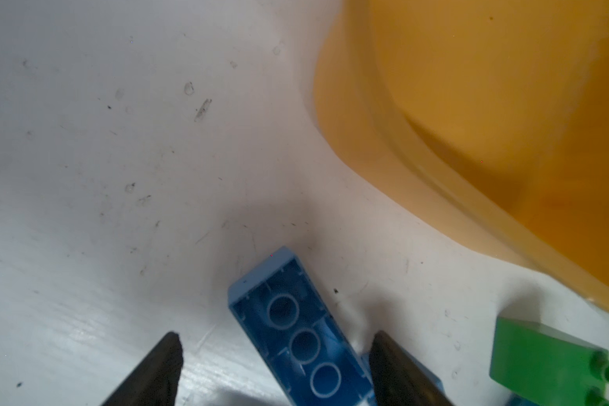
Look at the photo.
- TCP to the green lego at x=548, y=366, side/vertical/depth components? Give it in m.
- right by 0.136 meters, then down by 0.042 meters, then forward by 0.017 meters
- The yellow container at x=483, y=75: how far in front of the fingers, along the direction the hand points? Give it in m.
- about 0.094 meters
- From the fingertips, how far forward (along the gripper axis) is the blue lego at x=279, y=310? Give it in m.
- about 0.015 meters
- Would you say the yellow container is left or right of the gripper?
- right
- how far left-right is the blue lego at x=279, y=310 relative to the hand
Give it in m.
- right by 0.003 meters
